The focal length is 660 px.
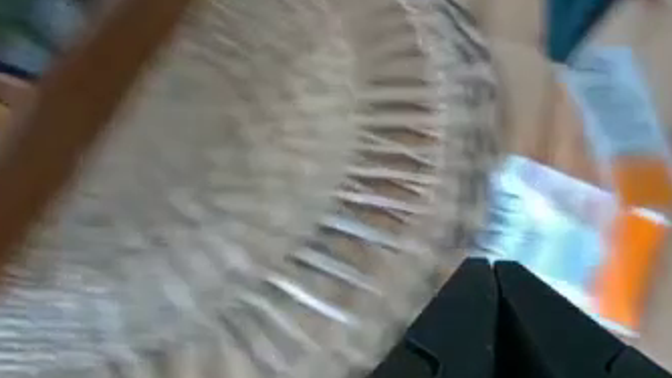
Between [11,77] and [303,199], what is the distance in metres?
0.124

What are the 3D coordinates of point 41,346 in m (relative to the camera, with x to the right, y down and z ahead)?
(-0.113, 0.062, 0.277)

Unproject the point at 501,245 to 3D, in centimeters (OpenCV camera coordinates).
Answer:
(7.4, 2.5, 28.4)

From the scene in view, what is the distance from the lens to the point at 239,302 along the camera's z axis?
280 mm

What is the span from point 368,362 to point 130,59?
0.582 feet

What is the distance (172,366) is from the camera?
0.885ft

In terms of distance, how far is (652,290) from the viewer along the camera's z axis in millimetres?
270

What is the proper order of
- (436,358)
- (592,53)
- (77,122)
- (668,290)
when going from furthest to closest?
(592,53), (77,122), (668,290), (436,358)

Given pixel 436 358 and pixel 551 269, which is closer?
pixel 436 358

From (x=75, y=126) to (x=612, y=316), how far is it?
0.797 ft

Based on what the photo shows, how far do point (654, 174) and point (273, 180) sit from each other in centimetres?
18.1

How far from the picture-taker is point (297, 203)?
299mm

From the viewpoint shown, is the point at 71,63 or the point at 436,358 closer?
the point at 436,358

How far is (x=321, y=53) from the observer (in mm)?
338

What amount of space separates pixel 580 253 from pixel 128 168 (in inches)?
8.12

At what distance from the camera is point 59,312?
0.283 metres

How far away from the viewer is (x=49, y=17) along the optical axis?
29.5 centimetres

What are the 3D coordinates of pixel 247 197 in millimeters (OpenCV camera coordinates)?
(-38, 4, 302)

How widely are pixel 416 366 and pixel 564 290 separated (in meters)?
0.223

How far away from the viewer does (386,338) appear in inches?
10.50

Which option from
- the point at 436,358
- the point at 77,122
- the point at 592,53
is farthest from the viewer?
the point at 592,53

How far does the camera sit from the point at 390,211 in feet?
0.966

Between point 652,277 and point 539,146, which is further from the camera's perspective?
point 539,146
